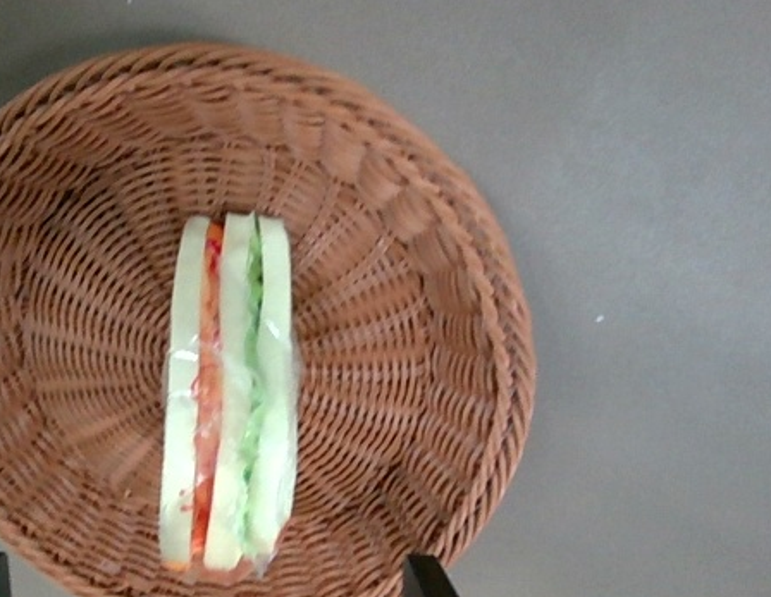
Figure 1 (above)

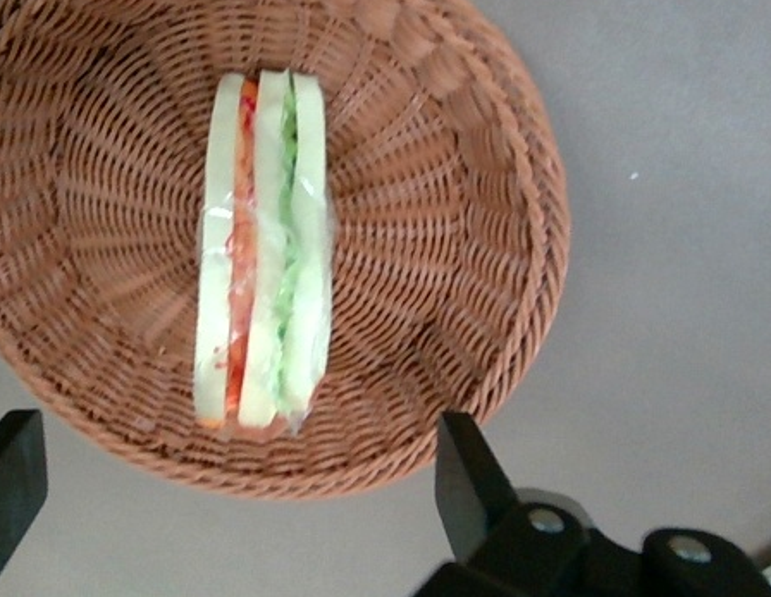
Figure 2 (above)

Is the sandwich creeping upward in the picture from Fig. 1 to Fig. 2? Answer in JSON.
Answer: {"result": "yes"}
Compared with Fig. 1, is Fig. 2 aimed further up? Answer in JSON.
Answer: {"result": "no"}
